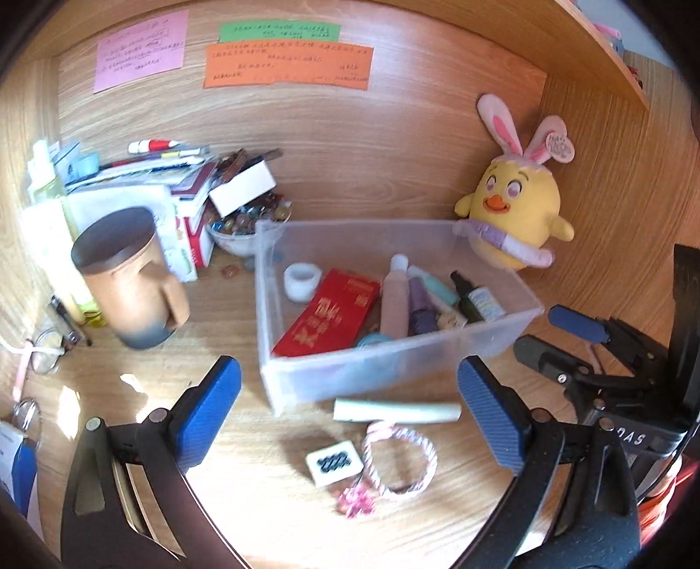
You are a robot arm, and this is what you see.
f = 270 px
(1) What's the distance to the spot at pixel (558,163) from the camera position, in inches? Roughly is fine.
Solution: 12in
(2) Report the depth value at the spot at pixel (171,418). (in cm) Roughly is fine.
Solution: 6cm
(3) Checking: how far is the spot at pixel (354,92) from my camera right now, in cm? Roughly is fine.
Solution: 28cm
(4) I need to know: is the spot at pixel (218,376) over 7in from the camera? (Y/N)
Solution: N
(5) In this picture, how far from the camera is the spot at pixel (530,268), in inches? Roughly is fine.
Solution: 16in
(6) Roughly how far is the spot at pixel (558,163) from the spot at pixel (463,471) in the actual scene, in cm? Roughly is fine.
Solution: 46cm
